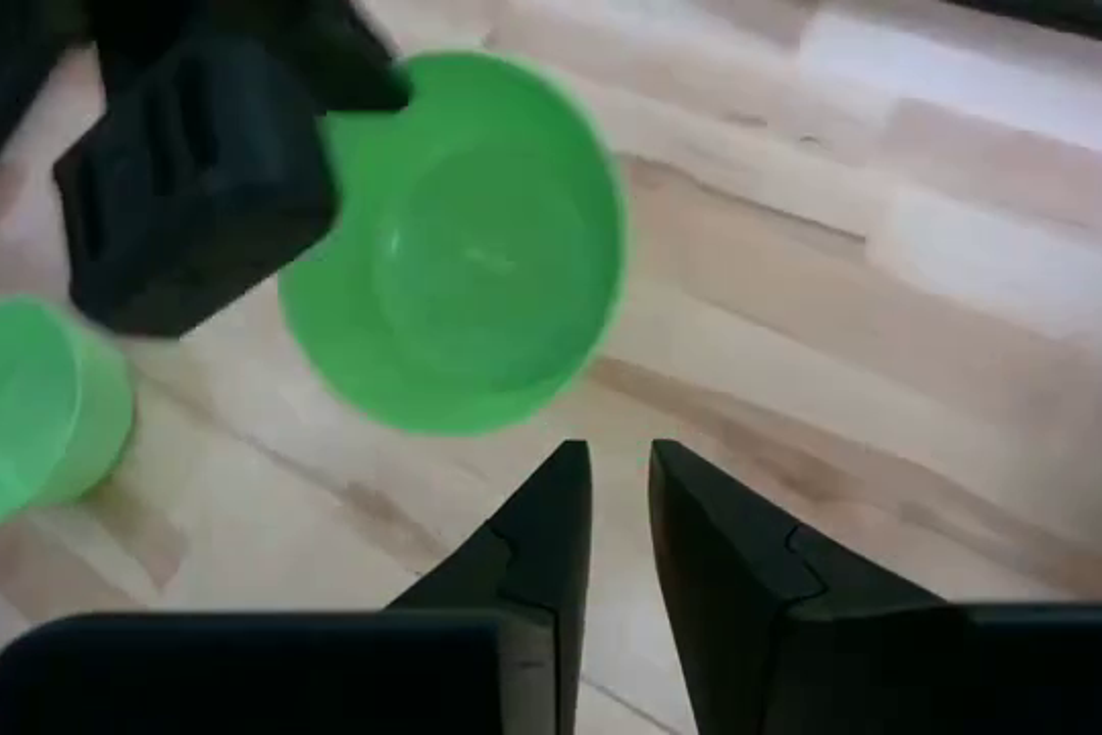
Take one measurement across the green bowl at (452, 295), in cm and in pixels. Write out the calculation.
Real span ~ 11.8 cm
Edges: (410, 429), (512, 63)
Span in pixels = sqrt((512 - 410)**2 + (429 - 63)**2) = 380 px
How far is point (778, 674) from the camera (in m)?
0.061
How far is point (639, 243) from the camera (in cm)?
32.7
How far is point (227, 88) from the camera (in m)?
0.108
